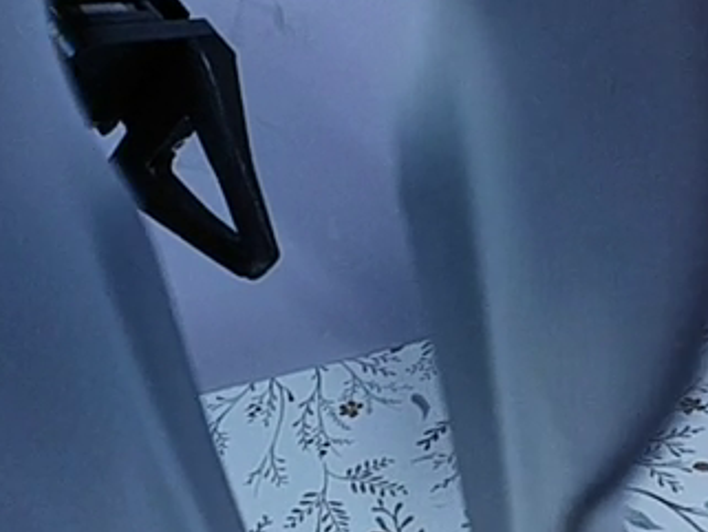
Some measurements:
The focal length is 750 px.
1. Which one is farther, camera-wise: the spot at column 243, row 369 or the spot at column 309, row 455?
the spot at column 243, row 369
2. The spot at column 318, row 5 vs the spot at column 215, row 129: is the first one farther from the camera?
yes
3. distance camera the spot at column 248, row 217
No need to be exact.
24 cm
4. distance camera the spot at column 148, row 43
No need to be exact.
22 cm
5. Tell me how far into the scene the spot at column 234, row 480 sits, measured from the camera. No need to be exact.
37 cm
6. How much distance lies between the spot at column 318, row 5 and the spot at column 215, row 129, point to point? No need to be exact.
24 cm
